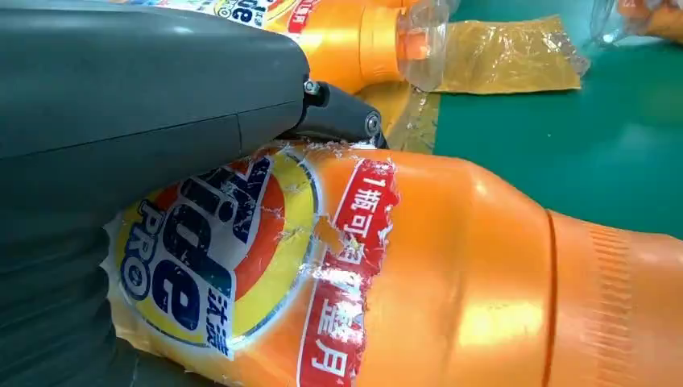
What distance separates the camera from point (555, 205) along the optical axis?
186mm

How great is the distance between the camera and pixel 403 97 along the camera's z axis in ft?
0.91

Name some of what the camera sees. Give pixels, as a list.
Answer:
- bottle (451, 274)

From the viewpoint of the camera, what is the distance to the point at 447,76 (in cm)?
28.5
